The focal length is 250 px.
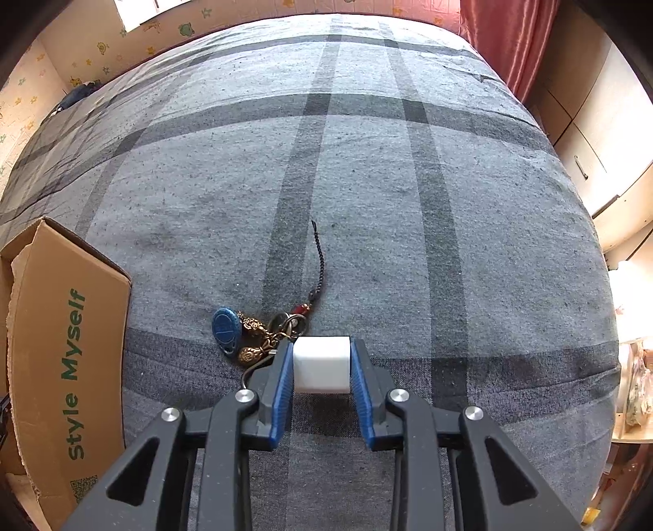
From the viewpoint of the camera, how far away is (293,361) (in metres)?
0.123

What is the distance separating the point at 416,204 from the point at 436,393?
14.5 centimetres

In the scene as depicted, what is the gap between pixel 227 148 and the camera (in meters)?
0.229

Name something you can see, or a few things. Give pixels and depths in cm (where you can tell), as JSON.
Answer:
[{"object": "keyring", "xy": [261, 333]}, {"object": "small white block", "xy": [322, 363], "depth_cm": 12.2}, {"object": "box", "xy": [69, 360]}, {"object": "red curtain", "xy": [506, 41]}]

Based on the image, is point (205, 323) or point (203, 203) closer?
point (205, 323)

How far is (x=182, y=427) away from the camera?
0.198 feet

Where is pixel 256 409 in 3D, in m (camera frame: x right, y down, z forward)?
(-0.022, 0.042, 0.074)

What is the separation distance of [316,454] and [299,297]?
0.108 meters

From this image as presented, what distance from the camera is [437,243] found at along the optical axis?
0.177m

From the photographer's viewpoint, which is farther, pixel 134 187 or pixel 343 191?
pixel 134 187

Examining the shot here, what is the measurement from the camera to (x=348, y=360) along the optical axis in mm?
121

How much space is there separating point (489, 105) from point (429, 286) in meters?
0.322

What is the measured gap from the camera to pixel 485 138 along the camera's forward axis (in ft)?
0.709

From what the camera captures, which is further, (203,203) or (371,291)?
(203,203)

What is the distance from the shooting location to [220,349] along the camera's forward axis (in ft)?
0.545

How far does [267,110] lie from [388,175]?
0.175 metres

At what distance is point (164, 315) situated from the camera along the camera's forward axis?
0.568 feet

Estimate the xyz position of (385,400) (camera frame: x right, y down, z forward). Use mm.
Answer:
(21, 39, 76)
